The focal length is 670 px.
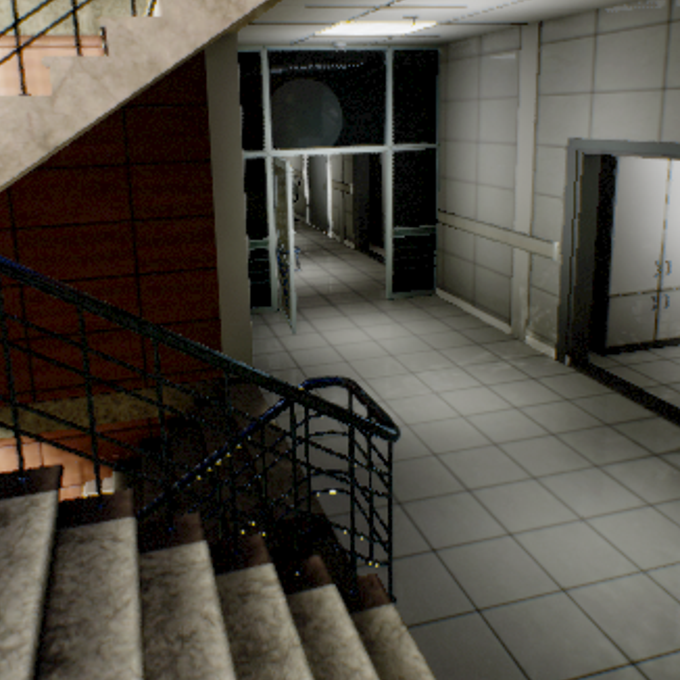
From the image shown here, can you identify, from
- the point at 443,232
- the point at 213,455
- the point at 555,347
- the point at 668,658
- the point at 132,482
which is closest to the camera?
the point at 668,658

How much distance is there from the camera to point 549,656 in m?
3.40

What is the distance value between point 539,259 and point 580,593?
3915mm

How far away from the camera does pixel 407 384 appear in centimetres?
637

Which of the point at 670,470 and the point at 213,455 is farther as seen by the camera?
the point at 670,470

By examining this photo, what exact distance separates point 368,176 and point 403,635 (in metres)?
9.47

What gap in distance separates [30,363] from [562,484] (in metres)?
4.51

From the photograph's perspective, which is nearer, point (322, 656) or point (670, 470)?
point (322, 656)

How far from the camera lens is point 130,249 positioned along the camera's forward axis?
589 centimetres

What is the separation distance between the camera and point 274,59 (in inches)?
299

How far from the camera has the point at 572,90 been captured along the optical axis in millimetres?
6051

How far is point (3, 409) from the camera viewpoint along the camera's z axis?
5.96 metres

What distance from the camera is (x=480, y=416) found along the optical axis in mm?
5755

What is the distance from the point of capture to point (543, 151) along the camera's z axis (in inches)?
260

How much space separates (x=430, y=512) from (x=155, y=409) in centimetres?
308

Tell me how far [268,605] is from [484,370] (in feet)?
13.9

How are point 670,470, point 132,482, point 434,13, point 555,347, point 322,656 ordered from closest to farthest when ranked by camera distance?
point 322,656, point 670,470, point 434,13, point 132,482, point 555,347

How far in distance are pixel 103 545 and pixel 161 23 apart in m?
2.34

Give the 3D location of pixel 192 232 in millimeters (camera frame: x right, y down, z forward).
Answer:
(-1375, -1015, 6019)

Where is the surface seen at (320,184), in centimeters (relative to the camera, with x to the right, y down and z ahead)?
(-45, -333, 1376)

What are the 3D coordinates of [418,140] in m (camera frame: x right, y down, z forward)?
(1.00, -2.63, 8.52)

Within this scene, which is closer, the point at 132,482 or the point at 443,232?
the point at 132,482

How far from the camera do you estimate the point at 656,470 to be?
495 centimetres
